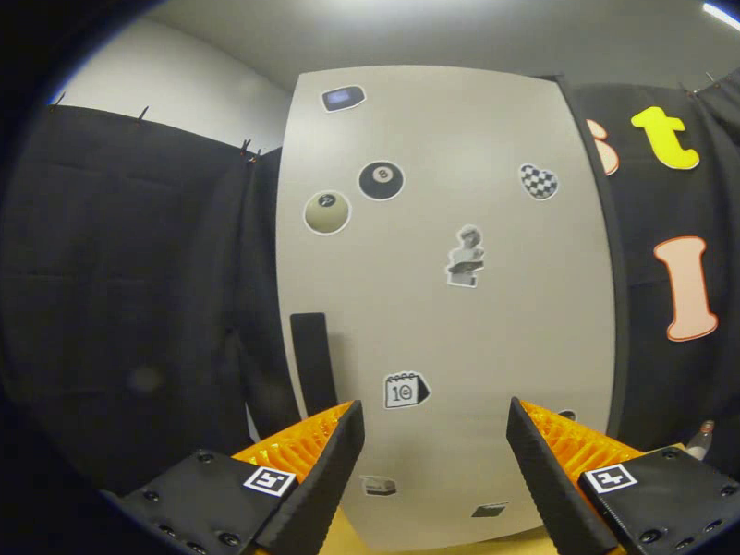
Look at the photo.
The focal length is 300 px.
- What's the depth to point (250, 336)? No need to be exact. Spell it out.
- Nine hundred eighty-nine millimetres
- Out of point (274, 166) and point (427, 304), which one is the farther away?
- Point (274, 166)
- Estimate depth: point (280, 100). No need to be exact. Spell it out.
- One thousand seven hundred thirty-one millimetres
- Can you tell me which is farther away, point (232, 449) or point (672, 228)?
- Point (232, 449)
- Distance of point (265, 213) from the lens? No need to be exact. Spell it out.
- One thousand sixty-five millimetres
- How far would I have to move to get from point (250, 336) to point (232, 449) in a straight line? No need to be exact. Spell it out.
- Four hundred eighty-four millimetres
